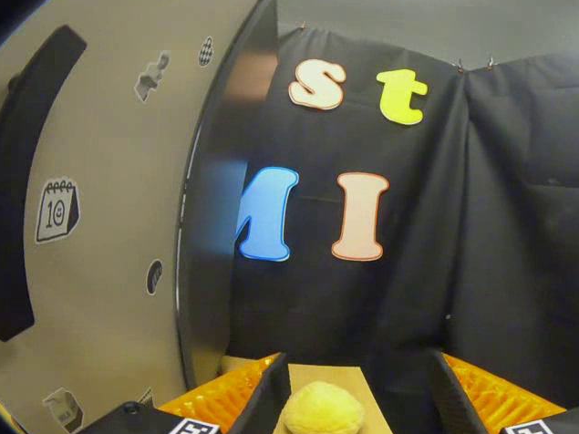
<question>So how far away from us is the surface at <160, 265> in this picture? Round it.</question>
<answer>0.31 m from the camera.</answer>
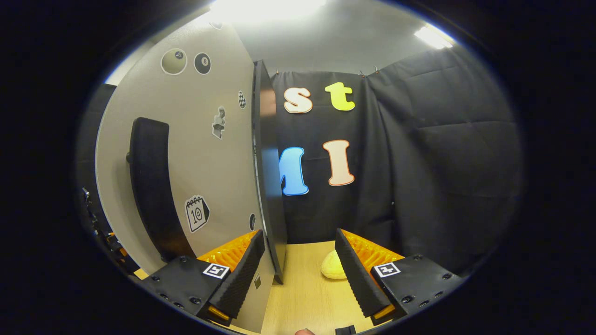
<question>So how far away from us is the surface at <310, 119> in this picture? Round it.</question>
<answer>0.85 m from the camera.</answer>
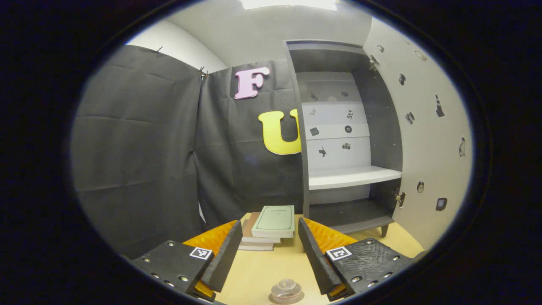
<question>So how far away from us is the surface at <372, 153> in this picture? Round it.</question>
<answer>0.58 m from the camera.</answer>
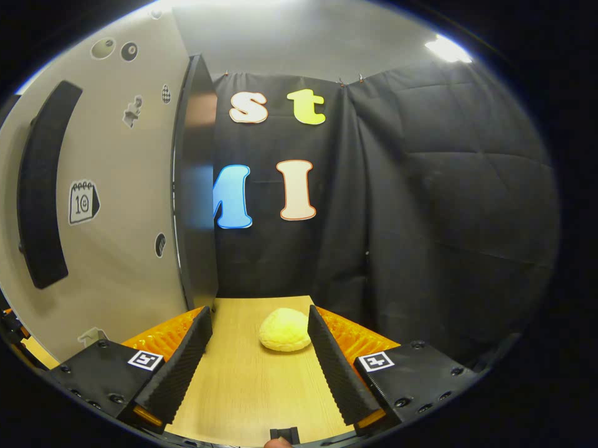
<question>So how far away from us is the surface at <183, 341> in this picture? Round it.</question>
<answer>0.08 m from the camera.</answer>
